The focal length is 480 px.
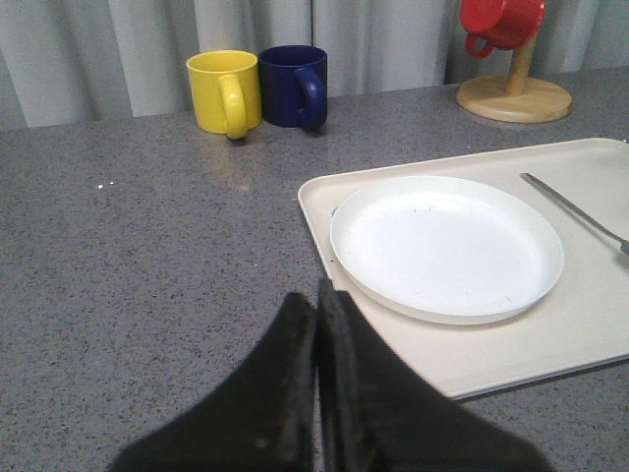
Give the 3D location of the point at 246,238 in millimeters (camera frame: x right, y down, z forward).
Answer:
(-62, 22, 434)

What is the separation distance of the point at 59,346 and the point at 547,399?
1.059 ft

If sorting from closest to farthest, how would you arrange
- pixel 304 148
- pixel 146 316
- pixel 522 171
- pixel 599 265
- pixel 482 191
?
pixel 146 316, pixel 599 265, pixel 482 191, pixel 522 171, pixel 304 148

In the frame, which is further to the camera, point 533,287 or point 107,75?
point 107,75

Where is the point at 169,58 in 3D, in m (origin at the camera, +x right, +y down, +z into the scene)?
(-0.194, -0.207, 0.646)

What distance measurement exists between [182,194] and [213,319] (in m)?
0.183

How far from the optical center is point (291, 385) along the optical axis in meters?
0.076

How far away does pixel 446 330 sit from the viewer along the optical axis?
339 mm

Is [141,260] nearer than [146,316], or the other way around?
[146,316]

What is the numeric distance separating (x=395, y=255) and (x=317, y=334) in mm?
299

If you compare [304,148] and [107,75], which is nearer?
[304,148]

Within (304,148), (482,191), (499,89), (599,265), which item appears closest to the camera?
(599,265)

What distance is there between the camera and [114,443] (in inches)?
10.99

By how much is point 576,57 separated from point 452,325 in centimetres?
61.5

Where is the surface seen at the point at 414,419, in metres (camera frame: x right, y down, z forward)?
(0.013, 0.028, 0.066)

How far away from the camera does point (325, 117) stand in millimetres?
593

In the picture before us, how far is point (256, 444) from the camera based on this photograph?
2.34 inches

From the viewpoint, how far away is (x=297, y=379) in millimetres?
80

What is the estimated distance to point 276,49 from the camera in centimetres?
64.1

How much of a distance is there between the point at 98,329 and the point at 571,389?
1.047 feet

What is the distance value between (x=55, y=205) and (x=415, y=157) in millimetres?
383

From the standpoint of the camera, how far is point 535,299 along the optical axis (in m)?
0.343

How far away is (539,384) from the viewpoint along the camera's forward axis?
0.996 feet
